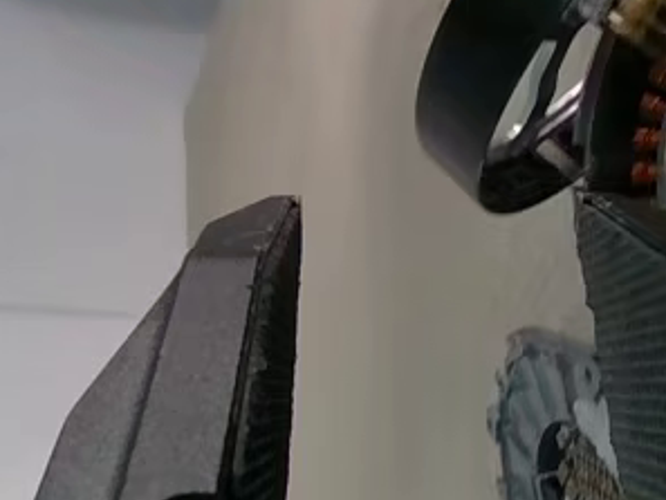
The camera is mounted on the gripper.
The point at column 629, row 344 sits 9.2 centimetres from the camera.
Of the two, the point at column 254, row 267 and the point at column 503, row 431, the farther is the point at column 503, row 431.
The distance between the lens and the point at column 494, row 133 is 14.0 centimetres.
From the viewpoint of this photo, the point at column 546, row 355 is 21.8 centimetres away.
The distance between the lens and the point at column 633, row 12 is 12.4 centimetres.
